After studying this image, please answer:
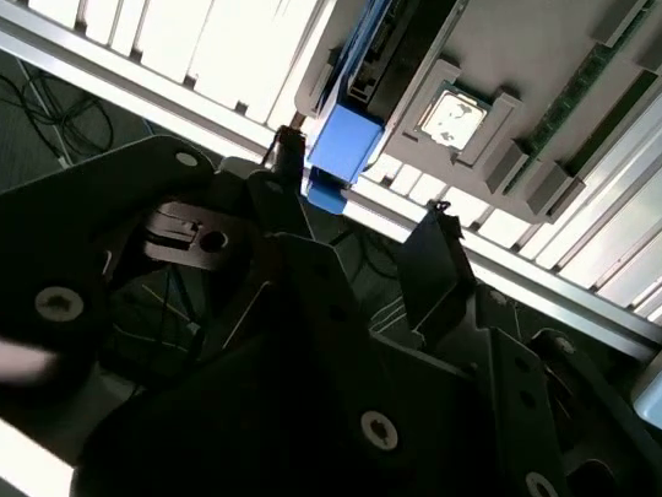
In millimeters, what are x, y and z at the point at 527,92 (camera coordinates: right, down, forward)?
(128, -101, 314)

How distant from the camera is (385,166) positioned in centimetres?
35.5

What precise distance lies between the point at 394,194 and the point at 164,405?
319 mm

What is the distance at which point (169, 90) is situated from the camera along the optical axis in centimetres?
33.3

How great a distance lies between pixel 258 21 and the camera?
1.004 feet

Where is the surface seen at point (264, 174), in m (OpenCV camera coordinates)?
(-0.016, -0.018, 0.118)

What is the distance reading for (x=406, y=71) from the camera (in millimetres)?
170

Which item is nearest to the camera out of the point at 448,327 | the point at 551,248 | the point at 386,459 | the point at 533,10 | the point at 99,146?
the point at 386,459

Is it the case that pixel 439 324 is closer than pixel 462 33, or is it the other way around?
pixel 439 324

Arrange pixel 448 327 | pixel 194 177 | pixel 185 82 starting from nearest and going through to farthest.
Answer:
pixel 194 177 < pixel 448 327 < pixel 185 82

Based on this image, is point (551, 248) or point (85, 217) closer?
point (85, 217)

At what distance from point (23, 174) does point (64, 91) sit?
291 mm

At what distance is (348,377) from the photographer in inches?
2.78

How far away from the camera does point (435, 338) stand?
0.12 meters

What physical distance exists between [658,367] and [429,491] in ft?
1.43

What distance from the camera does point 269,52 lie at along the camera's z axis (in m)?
0.32

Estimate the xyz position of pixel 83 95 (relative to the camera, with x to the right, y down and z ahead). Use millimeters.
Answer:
(-610, -379, 1161)

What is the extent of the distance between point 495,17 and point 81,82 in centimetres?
28.2

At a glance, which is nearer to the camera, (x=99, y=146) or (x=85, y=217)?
(x=85, y=217)

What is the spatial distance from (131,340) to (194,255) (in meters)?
1.62

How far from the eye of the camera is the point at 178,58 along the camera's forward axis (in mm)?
321

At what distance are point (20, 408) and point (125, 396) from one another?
0.51 inches

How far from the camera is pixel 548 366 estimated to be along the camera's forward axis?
0.378ft
